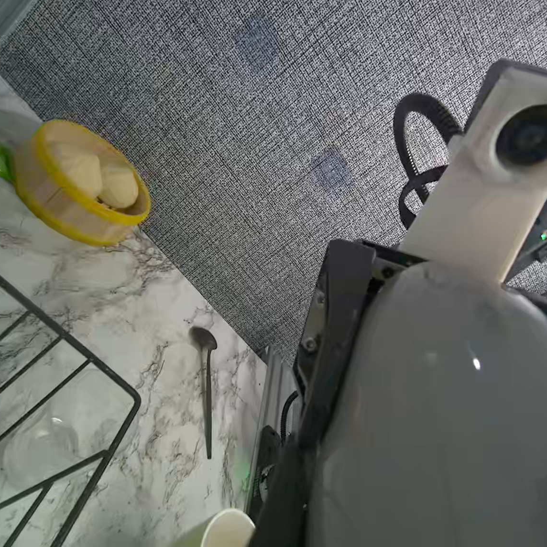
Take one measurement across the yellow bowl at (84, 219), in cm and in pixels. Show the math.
Physical size ~ 14.4 cm
Edges: (43, 221), (116, 149)
Apparent size = sqrt((116 - 43)**2 + (221 - 149)**2) = 103 px
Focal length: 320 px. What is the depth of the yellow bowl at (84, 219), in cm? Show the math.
Distance from the camera = focal length * physical size / apparent size = 320 * 14.4 / 103 = 44.7 cm
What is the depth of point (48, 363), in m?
0.32
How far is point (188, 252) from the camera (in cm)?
64.2
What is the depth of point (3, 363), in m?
0.29
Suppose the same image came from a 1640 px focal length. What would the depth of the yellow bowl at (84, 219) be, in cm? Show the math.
Distance from the camera = focal length * physical size / apparent size = 1640 * 14.4 / 103 = 229.3 cm
